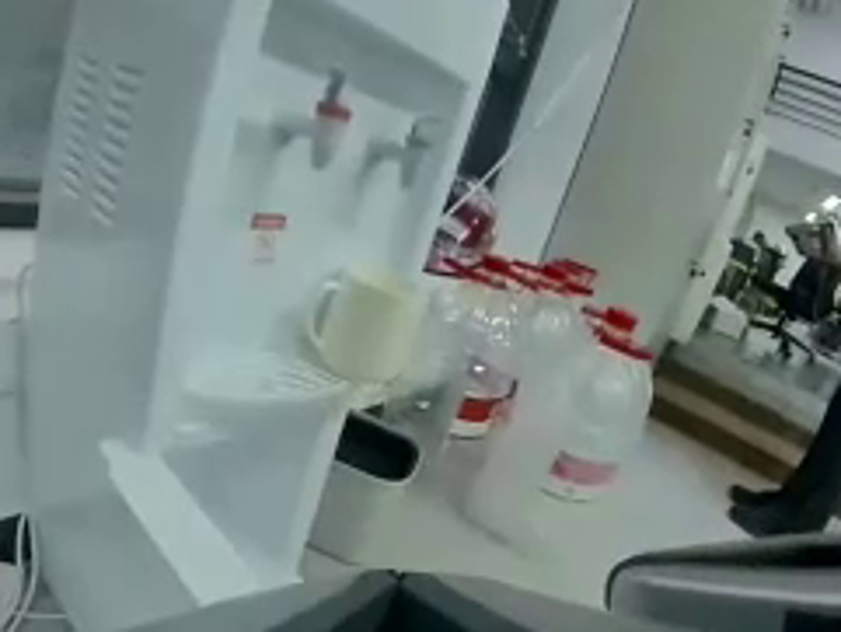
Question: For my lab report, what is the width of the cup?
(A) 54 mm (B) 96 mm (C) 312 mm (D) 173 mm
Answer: B

